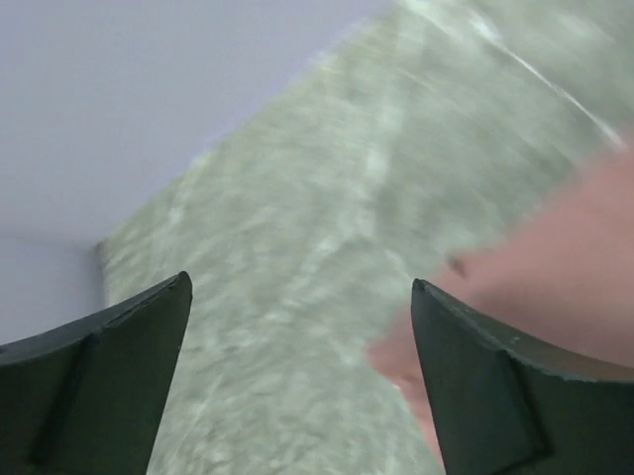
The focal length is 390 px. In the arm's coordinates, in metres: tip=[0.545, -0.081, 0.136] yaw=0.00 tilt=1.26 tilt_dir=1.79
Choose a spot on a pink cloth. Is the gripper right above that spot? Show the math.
Pink cloth: pixel (558, 282)
Going straight down, the gripper lands at: (406, 317)
Offset right in the image: about 0.083 m
Offset up in the image: about 0.012 m
Image right, in the arm's axes = (cos(yaw), sin(yaw)) = (cos(0.00), sin(0.00)) = (1.000, 0.000)
Image up, in the arm's axes = (-sin(yaw), cos(yaw)) = (0.000, 1.000)
Move = offset right * image right + offset up * image up = 0.083 * (1.000, 0.000) + 0.012 * (0.000, 1.000) = (0.083, 0.012) m
Target = tip + move = (0.545, -0.081) + (0.083, 0.012) = (0.628, -0.069) m
Distance to move = sqrt(0.083^2 + 0.012^2) = 0.084 m
Lined up (within 0.02 m)? 0.084 >= 0.02, so no
